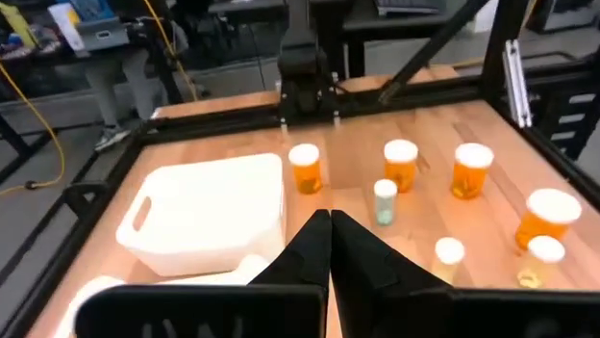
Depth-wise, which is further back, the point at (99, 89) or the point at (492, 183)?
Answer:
the point at (99, 89)
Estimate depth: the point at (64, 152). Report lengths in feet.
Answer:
7 ft
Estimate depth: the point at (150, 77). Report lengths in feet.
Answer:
7 ft
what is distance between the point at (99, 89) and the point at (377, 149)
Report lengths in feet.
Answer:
7 ft
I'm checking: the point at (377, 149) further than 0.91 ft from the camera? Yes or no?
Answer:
yes
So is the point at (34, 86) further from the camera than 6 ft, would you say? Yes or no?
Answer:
yes
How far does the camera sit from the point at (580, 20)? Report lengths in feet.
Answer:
9 ft
